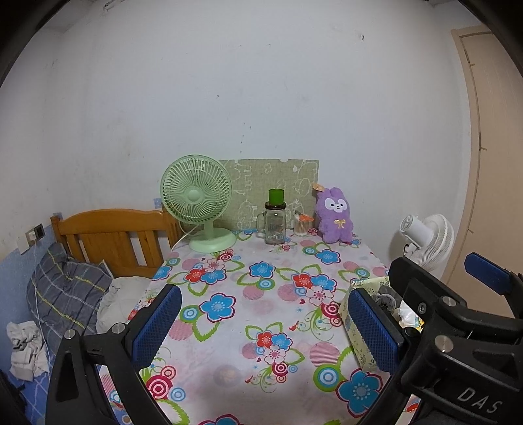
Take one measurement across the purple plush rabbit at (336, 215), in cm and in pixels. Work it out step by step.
Physical size ≈ 12.7 cm
Edge pixels: (317, 219), (350, 213)
Size in the image = sqrt((350 - 317)^2 + (219 - 213)^2) = 34 px
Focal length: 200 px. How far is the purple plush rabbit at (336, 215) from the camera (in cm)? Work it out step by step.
Depth = focal length * physical size / size in the image = 200 * 12.7 / 34 = 74.7 cm
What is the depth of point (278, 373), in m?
0.275
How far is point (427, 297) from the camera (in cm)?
6.0
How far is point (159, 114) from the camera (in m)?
0.622
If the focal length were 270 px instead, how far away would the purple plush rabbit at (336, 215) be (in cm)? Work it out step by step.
Depth = focal length * physical size / size in the image = 270 * 12.7 / 34 = 100.9 cm
